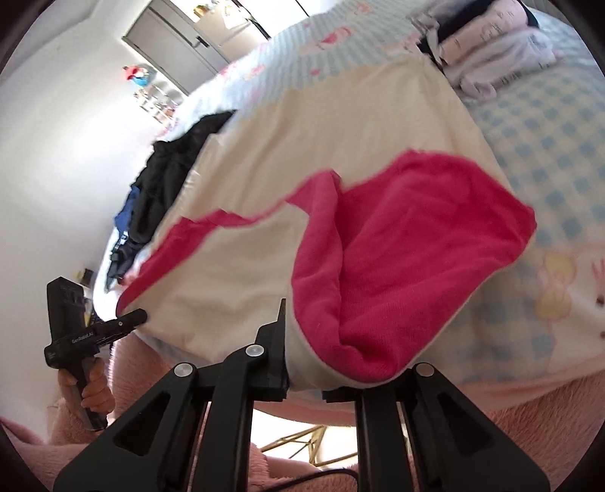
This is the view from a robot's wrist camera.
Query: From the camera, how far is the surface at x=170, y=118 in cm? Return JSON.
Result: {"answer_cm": 213.9}
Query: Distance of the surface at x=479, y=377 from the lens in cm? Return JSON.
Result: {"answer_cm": 9.7}
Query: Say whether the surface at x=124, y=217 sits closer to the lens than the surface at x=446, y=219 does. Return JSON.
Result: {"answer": false}
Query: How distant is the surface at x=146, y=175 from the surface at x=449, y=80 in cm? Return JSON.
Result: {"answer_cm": 79.0}
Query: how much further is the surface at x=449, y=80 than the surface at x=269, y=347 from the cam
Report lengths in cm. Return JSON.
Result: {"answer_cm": 13.0}
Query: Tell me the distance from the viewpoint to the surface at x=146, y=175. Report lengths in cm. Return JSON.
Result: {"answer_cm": 58.3}
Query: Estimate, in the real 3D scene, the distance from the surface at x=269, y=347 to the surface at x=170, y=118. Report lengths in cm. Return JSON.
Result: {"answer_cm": 302.5}
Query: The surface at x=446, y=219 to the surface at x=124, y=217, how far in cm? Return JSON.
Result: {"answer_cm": 78.1}
